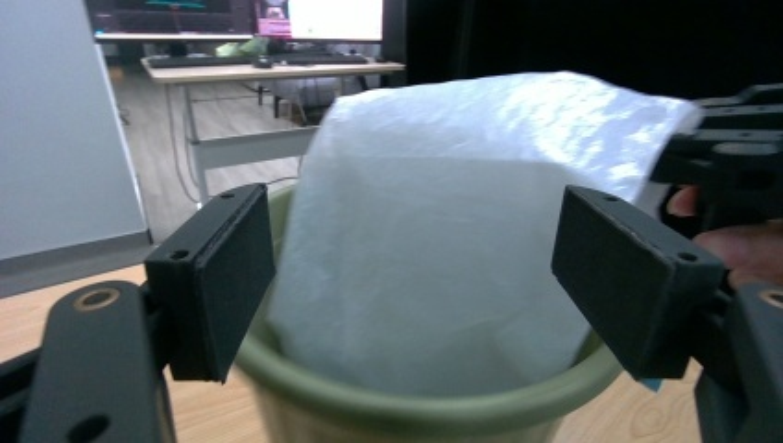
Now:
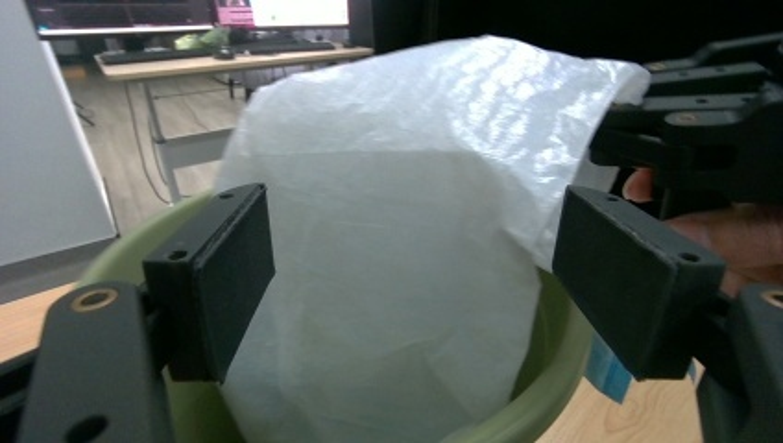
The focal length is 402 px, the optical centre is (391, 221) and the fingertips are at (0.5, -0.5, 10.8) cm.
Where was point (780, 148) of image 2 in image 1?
out of view
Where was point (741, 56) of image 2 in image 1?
[779, 98]
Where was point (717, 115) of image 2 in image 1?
[757, 147]
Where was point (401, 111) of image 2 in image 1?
[488, 127]
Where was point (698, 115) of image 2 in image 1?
[741, 146]
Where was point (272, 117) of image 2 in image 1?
[361, 125]
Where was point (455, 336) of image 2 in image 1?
[521, 316]
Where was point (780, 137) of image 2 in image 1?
out of view
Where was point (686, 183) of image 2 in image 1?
[728, 201]
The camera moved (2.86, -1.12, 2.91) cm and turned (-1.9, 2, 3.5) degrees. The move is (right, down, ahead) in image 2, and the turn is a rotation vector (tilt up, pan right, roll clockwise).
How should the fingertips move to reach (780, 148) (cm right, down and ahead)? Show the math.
In image 1: out of view, so can't triangulate
Depth by eye ≈ 10.7 cm
Right of the camera = (x - centre x) * depth / focal length = (780 - 391) * 10.7 / 402 = 10.4 cm
Down from the camera = (y - centre y) * depth / focal length = (148 - 221) * 10.7 / 402 = -1.9 cm
From the fingertips = (right, down, depth) - fingertips = (10.4, -1.9, 10.7) - (0.5, -0.5, 10.8) = (9.9, -1.4, -0.1) cm
Between the fingers? no
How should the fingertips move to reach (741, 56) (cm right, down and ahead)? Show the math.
In image 1: (779, 98)
Lens distortion: small
With the camera's turn undone = (779, 98) rotated by (1.9, -2, -3.5) degrees = (749, 65)
Parallax in y = 65 - 56 = 9 px, too small to triangulate
Depth by eye ≈ 14.7 cm
Right of the camera = (x - centre x) * depth / focal length = (741 - 391) * 14.7 / 402 = 12.8 cm
Down from the camera = (y - centre y) * depth / focal length = (56 - 221) * 14.7 / 402 = -6.0 cm
From the fingertips = (right, down, depth) - fingertips = (12.8, -6.0, 14.7) - (0.5, -0.5, 10.8) = (12.3, -5.5, 3.9) cm
Between the fingers? no
